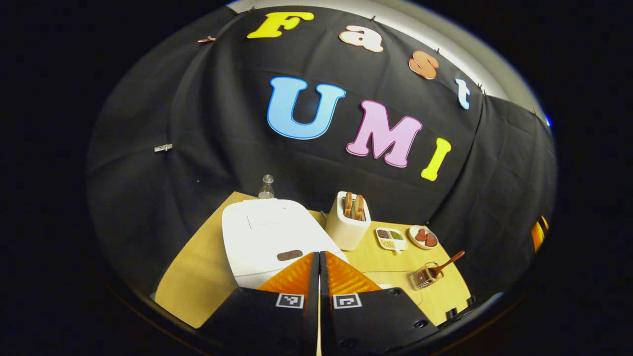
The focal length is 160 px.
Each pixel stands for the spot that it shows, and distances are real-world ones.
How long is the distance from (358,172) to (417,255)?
1.789 feet

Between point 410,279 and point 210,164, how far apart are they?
105.6 cm

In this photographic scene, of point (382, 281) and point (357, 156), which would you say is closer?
point (382, 281)

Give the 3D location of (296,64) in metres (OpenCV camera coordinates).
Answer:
(-0.092, -0.589, 0.522)

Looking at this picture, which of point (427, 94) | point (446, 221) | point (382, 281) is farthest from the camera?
point (446, 221)

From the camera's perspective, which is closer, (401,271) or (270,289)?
(270,289)

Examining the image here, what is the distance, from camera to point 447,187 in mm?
788

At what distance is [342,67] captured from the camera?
0.545 m

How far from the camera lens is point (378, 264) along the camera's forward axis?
476 millimetres

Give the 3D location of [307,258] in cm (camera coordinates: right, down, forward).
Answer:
(-0.9, 8.5, 13.4)

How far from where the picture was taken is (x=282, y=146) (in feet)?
2.268

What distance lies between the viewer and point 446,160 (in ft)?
2.305

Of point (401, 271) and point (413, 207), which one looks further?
point (413, 207)

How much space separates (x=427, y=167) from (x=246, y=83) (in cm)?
103.3

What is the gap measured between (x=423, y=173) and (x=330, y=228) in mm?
618

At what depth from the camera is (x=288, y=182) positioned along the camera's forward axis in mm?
773

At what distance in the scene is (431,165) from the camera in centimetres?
71.1

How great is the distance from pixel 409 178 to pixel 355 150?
0.354m

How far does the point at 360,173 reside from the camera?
76.5 cm

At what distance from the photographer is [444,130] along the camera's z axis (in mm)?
634

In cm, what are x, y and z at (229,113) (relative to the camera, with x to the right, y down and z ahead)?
(-39.9, -34.1, 57.6)

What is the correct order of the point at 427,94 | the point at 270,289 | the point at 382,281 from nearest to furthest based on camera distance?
1. the point at 270,289
2. the point at 382,281
3. the point at 427,94

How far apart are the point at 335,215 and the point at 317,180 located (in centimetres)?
29.4
